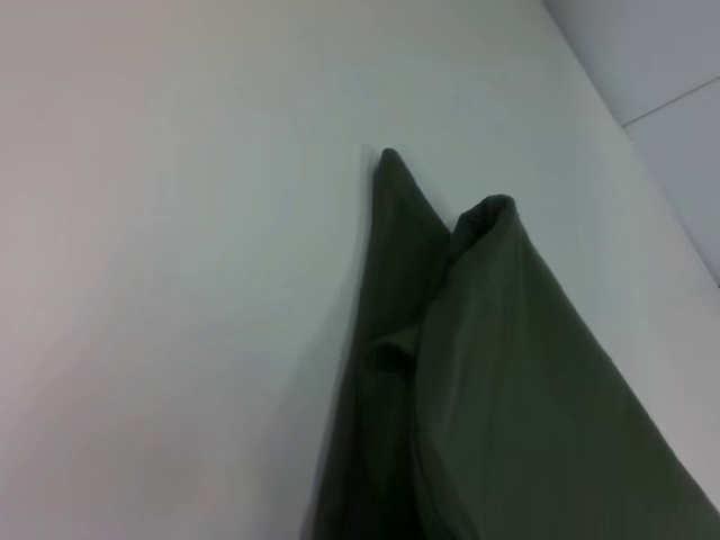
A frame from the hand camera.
Query: How do pixel [278, 522] and pixel [309, 52] compare, which is closer to the camera?
Result: I'd say pixel [278, 522].
Query: Taking 10 cm as the threshold, is pixel [194, 176] beyond it from the camera?
Result: Yes.
Query: How far into the scene is pixel [478, 151], counting from the camera? Round it.
Result: The camera is 45 cm from pixel [478, 151].
Query: need distance pixel [309, 52] to pixel [714, 32]
Round it.
Result: Roughly 75 cm in a straight line.
